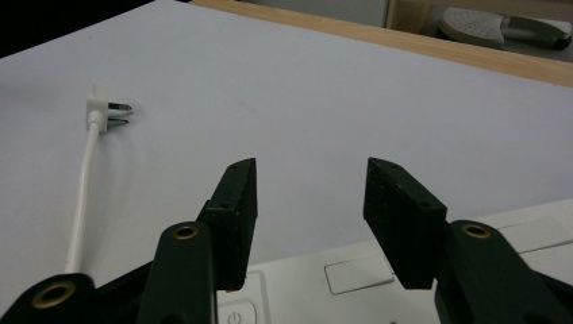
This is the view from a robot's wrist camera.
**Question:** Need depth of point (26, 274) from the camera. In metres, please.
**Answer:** 0.176 metres

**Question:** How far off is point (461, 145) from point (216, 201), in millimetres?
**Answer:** 207 millimetres

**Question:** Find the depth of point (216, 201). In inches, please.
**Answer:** 3.0 inches

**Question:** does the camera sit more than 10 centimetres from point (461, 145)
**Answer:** Yes

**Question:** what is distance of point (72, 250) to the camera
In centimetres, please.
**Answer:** 17.0 centimetres

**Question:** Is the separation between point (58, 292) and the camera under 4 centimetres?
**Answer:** No

